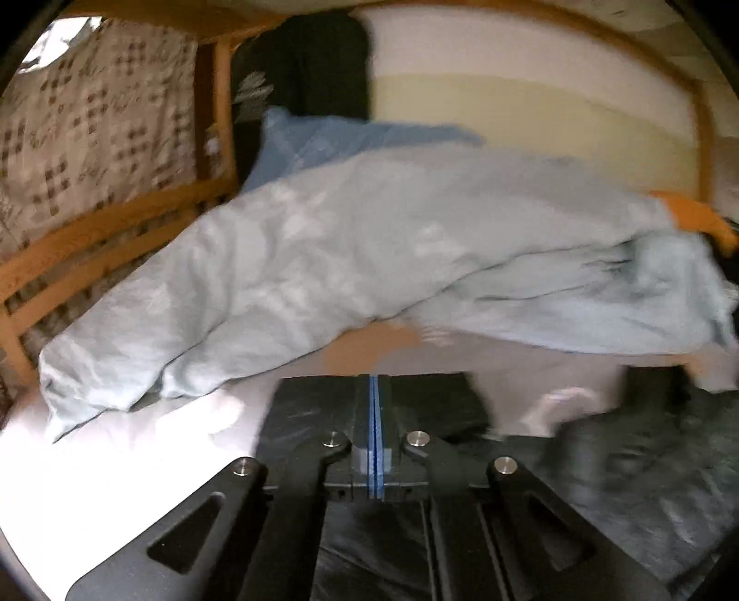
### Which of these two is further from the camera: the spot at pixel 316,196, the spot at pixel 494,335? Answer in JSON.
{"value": "spot at pixel 316,196"}

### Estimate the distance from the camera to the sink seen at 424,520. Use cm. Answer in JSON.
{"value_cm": null}

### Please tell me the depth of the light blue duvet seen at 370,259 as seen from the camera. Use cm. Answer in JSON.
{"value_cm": 42.1}

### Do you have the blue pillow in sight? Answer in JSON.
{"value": true}

